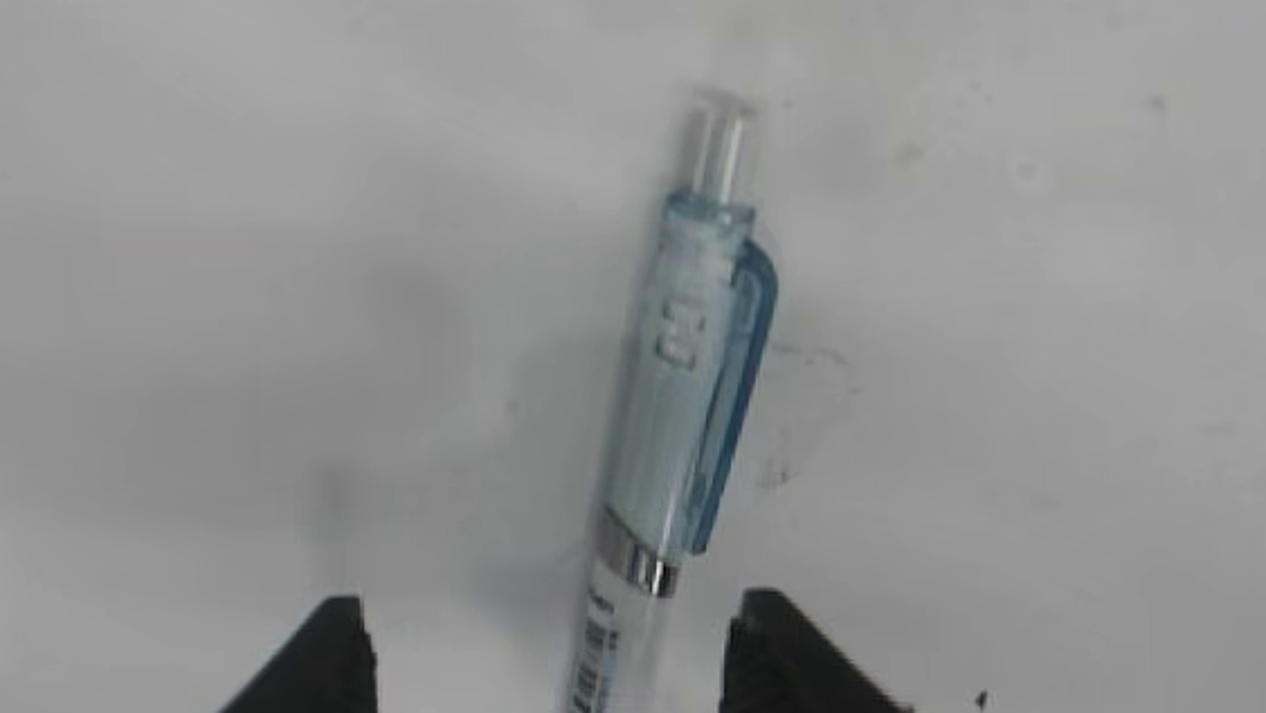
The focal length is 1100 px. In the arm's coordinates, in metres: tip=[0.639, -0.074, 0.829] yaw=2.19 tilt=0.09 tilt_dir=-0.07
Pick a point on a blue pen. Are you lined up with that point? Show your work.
Blue pen: at (641, 574)
Going straight down, the gripper lands at: (552, 461)
Offset right in the picture ~ 0.012 m
Offset up in the picture ~ -0.011 m
Picture right, in the arm's axes = (cos(yaw), sin(yaw)) = (cos(2.19), sin(2.19)) = (-0.580, 0.814)
Picture up, in the arm's axes = (-sin(yaw), cos(yaw)) = (-0.814, -0.580)
Move = offset right * picture right + offset up * picture up = 0.012 * (-0.580, 0.814) + (-0.011) * (-0.814, -0.580) = (0.002, 0.016) m
New position = tip + move = (0.639, -0.074) + (0.002, 0.016) = (0.641, -0.058) m
Length of the move = sqrt(0.002**2 + 0.016**2) = 0.016 m
Lined up (within 0.02 m)? 0.016 < 0.02, so yes
